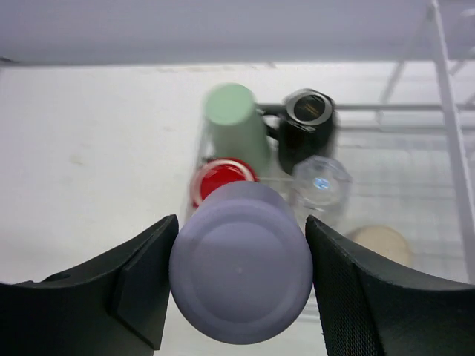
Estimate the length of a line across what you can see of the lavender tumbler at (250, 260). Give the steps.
Actual size: about 5.9 cm
Edge pixels: (174, 297), (302, 235)
Size in the image = sqrt((302 - 174)^2 + (297 - 235)^2) = 142 px
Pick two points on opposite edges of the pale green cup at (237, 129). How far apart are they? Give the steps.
Actual size: about 6.8 cm
Edge pixels: (211, 137), (263, 123)
Size in the image = sqrt((263 - 211)^2 + (137 - 123)^2) = 54 px
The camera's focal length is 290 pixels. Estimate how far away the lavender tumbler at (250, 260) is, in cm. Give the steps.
Distance = focal length * actual size / size in the image = 290 * 5.9 / 142 = 12.0 cm
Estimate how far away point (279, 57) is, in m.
0.583
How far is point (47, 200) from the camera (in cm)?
51.9
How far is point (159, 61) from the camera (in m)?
0.623
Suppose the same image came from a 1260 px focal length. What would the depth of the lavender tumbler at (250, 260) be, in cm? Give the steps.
Distance = focal length * actual size / size in the image = 1260 * 5.9 / 142 = 52.4 cm
